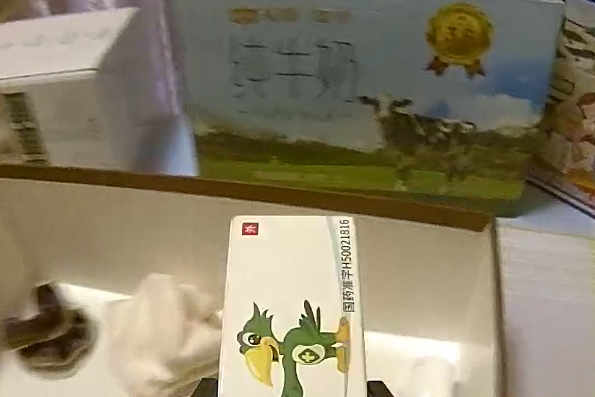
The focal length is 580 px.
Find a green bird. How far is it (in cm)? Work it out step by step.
Location: (303, 346)
Opposite edges: (248, 368), (348, 328)
Size in the image = √((348 − 248)² + (368 − 328)²) = 108 px
True size ≈ 2.6 cm
Depth = focal length × true size / size in the image = 580 × 2.6 / 108 = 14.0 cm
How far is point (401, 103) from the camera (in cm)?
41.2
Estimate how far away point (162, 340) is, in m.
0.34
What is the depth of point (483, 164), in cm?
44.0
